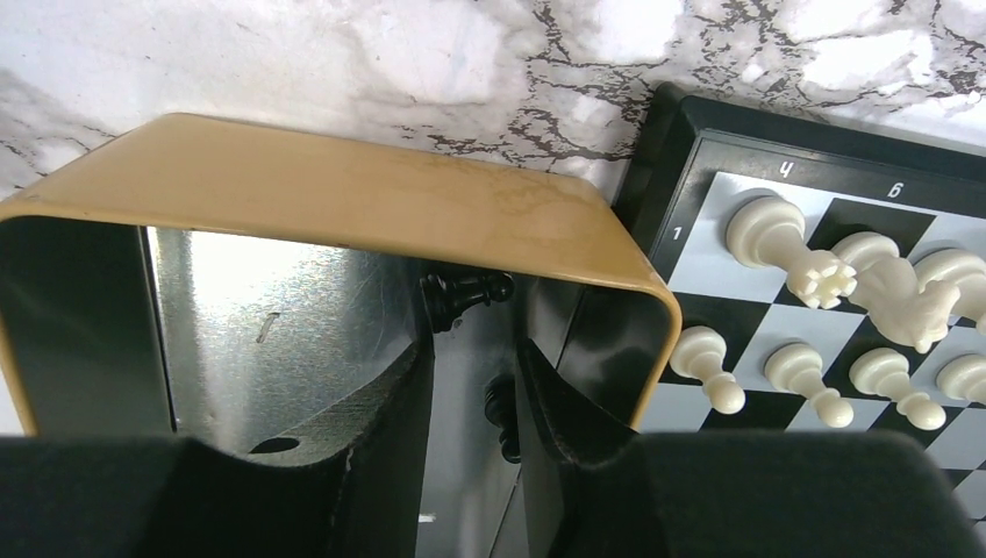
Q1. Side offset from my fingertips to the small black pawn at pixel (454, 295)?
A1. 0.2in to the left

